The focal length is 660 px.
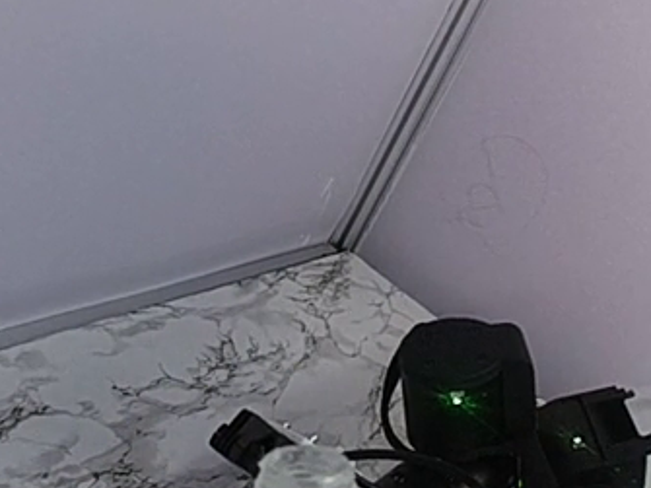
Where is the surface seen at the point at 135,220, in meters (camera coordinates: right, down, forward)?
(-0.173, -0.021, 0.579)

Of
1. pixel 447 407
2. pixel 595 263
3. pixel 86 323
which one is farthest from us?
pixel 595 263

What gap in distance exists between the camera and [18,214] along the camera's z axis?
1.519 feet

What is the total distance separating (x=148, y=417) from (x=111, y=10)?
302mm

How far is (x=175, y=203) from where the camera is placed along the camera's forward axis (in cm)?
61.4

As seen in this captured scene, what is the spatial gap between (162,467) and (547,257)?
56.4 cm

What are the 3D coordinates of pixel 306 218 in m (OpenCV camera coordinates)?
(-0.025, -0.032, 0.845)

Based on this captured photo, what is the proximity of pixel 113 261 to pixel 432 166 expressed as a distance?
46.5 centimetres

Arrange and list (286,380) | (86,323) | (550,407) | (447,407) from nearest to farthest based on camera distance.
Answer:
(447,407) < (550,407) < (86,323) < (286,380)

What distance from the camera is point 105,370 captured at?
1.644ft

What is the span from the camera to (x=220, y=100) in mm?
575

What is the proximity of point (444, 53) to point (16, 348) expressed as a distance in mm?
625

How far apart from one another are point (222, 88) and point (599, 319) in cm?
54.5

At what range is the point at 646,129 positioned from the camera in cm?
71.8

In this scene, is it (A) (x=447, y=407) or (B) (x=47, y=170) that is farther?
(B) (x=47, y=170)

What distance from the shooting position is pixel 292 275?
77.4cm

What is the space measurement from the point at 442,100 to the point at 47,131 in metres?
0.557

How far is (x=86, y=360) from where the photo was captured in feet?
1.639

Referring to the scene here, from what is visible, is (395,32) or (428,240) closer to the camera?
(395,32)

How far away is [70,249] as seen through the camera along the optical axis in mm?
532

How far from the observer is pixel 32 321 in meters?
0.527

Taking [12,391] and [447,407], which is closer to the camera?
[447,407]

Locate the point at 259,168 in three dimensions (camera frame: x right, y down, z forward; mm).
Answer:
(-70, -80, 691)
